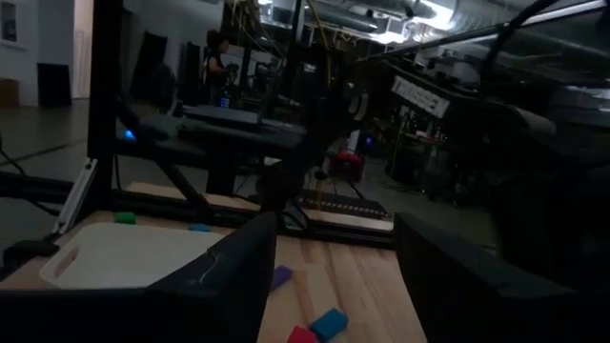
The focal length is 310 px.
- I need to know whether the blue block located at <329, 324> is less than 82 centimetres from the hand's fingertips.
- yes
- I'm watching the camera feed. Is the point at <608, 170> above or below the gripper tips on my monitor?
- above
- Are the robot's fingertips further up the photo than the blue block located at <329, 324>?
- yes
